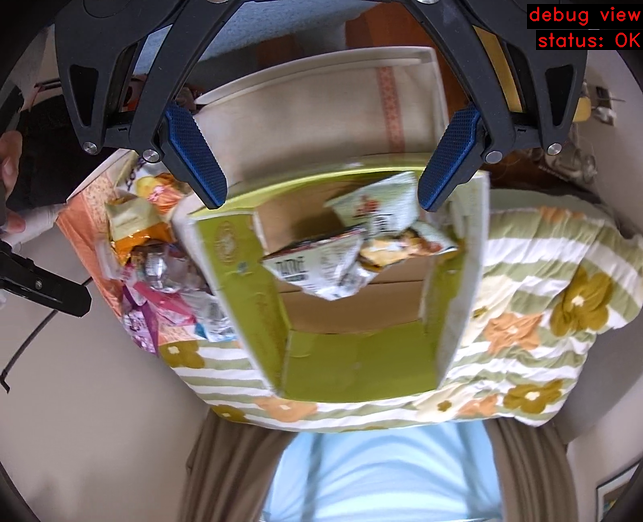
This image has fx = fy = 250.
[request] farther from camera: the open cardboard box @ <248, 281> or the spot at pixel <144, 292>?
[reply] The spot at pixel <144, 292>.
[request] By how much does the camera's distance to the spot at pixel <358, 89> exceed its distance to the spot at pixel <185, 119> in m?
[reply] ~0.165 meters.
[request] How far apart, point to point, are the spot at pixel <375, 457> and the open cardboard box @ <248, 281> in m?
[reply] ~1.398 meters.
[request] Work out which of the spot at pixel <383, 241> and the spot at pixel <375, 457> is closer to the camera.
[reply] The spot at pixel <383, 241>.
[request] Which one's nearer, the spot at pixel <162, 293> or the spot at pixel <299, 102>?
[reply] The spot at pixel <299, 102>.
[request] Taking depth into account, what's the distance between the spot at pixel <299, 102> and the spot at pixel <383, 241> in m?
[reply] ~0.199 meters.
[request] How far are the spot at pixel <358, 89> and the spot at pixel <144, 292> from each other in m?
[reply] ~0.462 meters.
